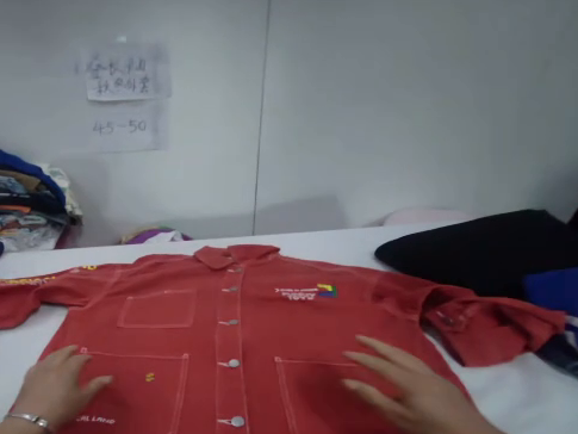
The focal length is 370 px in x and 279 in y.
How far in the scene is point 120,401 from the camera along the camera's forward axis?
1.306ft

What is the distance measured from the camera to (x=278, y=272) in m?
0.836

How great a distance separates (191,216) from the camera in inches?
66.36

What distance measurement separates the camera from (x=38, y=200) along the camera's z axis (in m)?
1.127

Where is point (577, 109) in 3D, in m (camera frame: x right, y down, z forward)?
(1.044, -0.492, 2.116)

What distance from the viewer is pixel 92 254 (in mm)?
889

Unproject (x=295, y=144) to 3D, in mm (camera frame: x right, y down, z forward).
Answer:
(4, -377, 1777)

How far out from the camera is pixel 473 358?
0.611 metres

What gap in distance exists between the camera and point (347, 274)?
846 millimetres

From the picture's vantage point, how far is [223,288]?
746 millimetres

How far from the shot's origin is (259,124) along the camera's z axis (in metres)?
1.661

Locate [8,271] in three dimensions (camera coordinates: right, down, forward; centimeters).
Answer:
(-66.0, 14.8, 73.9)
